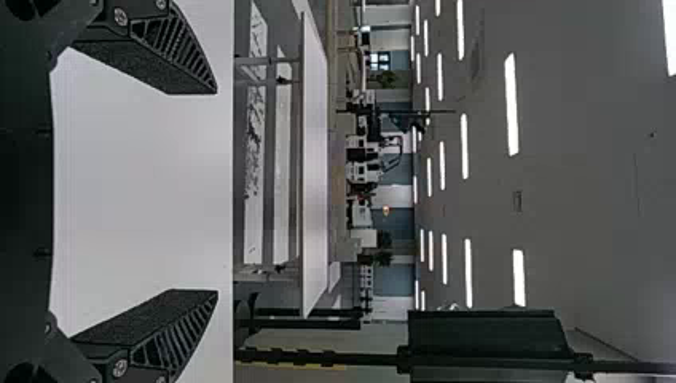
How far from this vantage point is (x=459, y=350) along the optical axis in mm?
1613

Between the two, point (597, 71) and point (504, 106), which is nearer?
point (597, 71)

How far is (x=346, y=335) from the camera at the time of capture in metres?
2.733

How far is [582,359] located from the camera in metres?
1.496

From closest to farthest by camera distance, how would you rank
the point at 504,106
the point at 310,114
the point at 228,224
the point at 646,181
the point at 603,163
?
the point at 228,224 < the point at 310,114 < the point at 646,181 < the point at 603,163 < the point at 504,106

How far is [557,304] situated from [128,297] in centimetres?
378.7

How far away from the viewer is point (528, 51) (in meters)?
3.911

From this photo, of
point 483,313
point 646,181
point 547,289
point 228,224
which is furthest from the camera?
point 547,289

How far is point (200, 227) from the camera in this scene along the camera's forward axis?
21.60 inches

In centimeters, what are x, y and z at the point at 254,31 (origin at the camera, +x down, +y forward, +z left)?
(-132.2, 286.9, 74.1)

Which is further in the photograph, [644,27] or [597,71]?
[597,71]

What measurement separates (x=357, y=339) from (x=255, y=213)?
1294 millimetres

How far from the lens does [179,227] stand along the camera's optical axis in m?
0.494

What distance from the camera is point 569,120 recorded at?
305.6cm

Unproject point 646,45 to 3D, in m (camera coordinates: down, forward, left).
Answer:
(-0.916, 2.180, -1.921)

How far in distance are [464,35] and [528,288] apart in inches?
190.62

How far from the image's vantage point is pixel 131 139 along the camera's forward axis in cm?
39.9

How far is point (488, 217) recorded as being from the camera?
17.579 ft

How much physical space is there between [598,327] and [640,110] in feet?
5.363

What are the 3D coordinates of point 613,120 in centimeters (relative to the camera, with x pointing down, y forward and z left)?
(-50.2, 247.8, -194.8)

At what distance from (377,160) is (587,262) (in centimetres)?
697.9

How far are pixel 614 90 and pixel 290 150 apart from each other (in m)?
2.990

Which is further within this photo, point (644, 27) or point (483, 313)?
point (644, 27)
